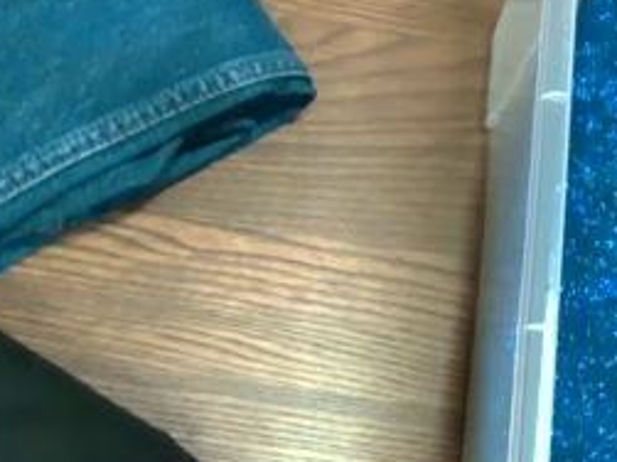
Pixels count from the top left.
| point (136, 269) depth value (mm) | 368 |
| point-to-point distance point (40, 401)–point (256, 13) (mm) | 192 |
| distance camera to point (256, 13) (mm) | 366 |
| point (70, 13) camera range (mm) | 345 |
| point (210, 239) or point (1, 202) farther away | point (210, 239) |
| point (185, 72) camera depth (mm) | 342 |
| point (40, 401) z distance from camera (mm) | 299 |
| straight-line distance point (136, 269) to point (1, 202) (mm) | 69 |
